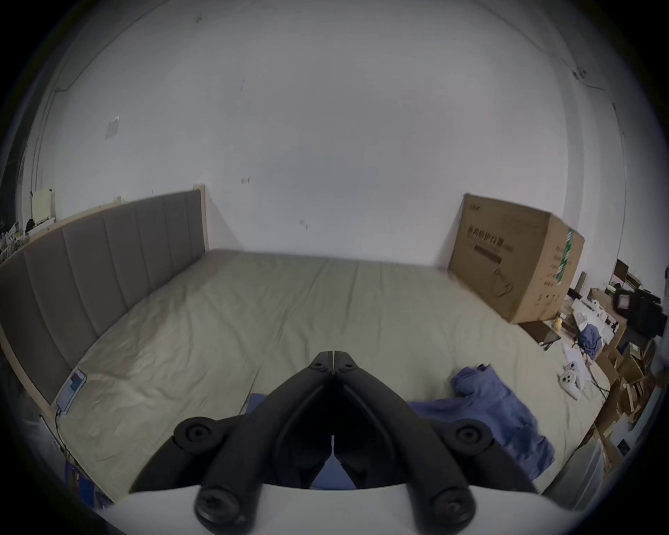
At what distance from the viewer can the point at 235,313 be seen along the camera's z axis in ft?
1.789

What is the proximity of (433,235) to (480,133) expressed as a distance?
76.1cm

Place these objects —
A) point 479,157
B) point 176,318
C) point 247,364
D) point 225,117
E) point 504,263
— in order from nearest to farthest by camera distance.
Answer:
1. point 247,364
2. point 176,318
3. point 504,263
4. point 225,117
5. point 479,157

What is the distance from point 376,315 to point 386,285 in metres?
0.248

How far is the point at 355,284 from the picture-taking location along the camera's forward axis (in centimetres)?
81.9

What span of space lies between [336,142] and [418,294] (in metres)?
0.828

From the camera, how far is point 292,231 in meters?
1.054

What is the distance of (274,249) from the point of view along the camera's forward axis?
3.572 ft

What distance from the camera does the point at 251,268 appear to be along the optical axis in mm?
850

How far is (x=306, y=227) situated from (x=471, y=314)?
2.955 feet

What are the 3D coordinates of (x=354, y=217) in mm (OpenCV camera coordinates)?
(107, -271, 1037)

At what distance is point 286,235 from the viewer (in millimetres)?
1062

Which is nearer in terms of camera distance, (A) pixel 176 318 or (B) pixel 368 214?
(A) pixel 176 318

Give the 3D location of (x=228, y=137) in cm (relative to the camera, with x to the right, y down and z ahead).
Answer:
(-57.5, -70.8, 81.6)

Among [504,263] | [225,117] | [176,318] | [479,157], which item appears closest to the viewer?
[176,318]

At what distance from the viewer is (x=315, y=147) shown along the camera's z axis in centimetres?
87.8

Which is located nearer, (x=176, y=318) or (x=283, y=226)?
(x=176, y=318)

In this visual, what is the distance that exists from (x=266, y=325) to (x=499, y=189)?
154.1 cm

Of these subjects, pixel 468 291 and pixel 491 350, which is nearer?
pixel 491 350

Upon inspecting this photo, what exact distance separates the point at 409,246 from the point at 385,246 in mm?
149

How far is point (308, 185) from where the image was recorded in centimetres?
95.7

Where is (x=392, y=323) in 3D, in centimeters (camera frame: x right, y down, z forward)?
(18.2, 17.2, 59.2)

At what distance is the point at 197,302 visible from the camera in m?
0.559
